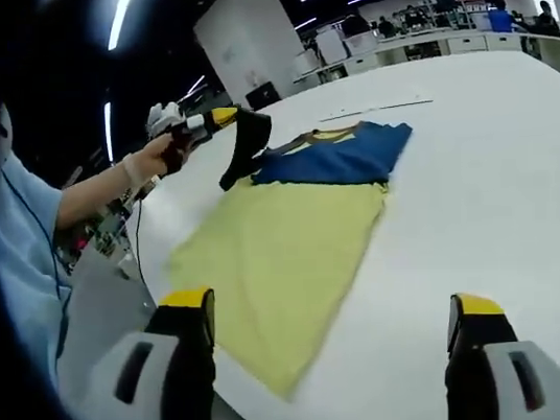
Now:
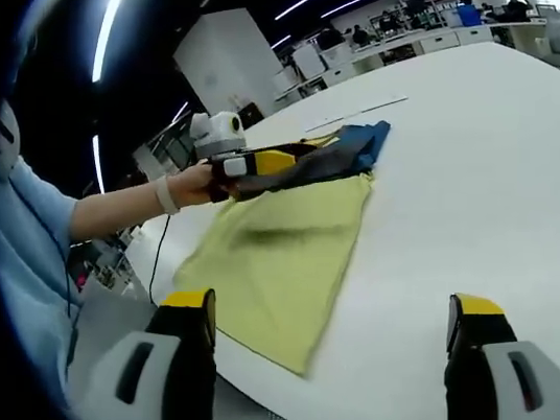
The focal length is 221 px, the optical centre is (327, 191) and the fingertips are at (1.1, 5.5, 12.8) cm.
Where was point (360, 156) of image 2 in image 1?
[377, 162]
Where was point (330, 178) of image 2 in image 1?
[342, 182]
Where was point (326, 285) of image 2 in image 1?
[327, 299]
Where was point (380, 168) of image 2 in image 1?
[397, 179]
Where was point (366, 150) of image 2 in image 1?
[383, 156]
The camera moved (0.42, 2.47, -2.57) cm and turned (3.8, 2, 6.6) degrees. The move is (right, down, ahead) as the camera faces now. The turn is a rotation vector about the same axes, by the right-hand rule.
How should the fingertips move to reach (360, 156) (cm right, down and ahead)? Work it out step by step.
Same point in image 1: (377, 162)
Lens distortion: small
Without the rotation = (377, 162) rotated by (-3.8, -2, -6.6) degrees = (366, 172)
Shift in y = 172 − 156 = 16 px
Pixels from centre = 172 − 191 = -19 px
Depth = (focal length × move down − pixels from centre × move ahead) ÷ shift = (221 × 2.47 − (-19) × (-2.57)) ÷ 16 = (545.87 − 48.83) ÷ 16 = 497.04 ÷ 16 = 31.1 cm
Right of the camera ≈ 4.8 cm
Down from the camera ≈ -5.0 cm
From the fingertips = (right, down, depth) − fingertips = (4.8, -5.0, 31.1) − (1.1, 5.5, 12.8) = (3.7, -10.5, 18.3) cm
Would the fingertips close on that exact spot? no
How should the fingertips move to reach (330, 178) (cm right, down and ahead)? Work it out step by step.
Same point in image 1: (342, 182)
Lens distortion: small
Without the rotation = (342, 182) rotated by (-3.8, -2, -6.6) degrees = (334, 195)
Shift in y = 195 − 178 = 17 px
Pixels from centre = 195 − 191 = 4 px
Depth = (focal length × move down − pixels from centre × move ahead) ÷ shift = (221 × 2.47 − 4 × (-2.57)) ÷ 17 = (545.87 − (-10.28)) ÷ 17 = 556.15 ÷ 17 = 32.7 cm
Right of the camera = (x − centre x) × depth ÷ focal length = (330 − 327) × 32.7 ÷ 221 = 0.4 cm
Down from the camera = (y − centre y) × depth ÷ focal length = (178 − 191) × 32.7 ÷ 221 = -1.9 cm
From the fingertips = (right, down, depth) − fingertips = (0.4, -1.9, 32.7) − (1.1, 5.5, 12.8) = (-0.7, -7.4, 19.9) cm
Would the fingertips close on that exact spot? no
